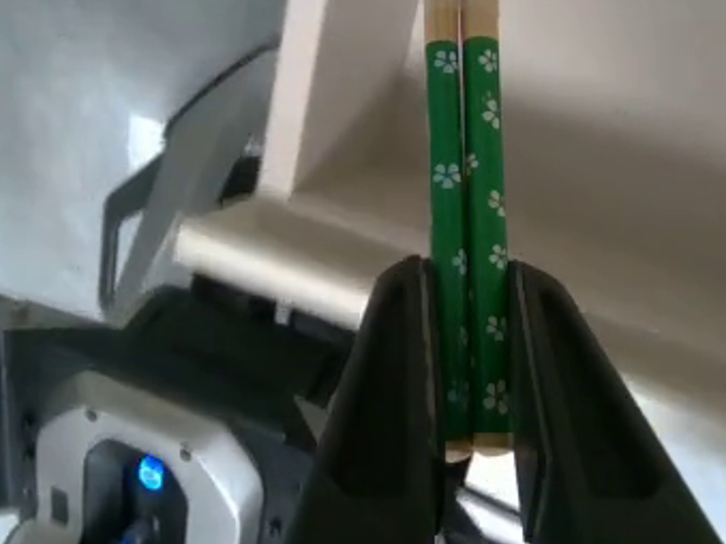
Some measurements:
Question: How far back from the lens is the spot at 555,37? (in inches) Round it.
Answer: Roughly 16 in.

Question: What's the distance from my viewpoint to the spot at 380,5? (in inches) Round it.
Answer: Roughly 15 in.

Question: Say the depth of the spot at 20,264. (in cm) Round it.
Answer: Roughly 121 cm.

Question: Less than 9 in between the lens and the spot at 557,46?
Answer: No.

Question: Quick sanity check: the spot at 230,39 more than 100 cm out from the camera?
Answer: No.

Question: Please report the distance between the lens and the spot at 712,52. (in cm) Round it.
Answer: Roughly 38 cm.

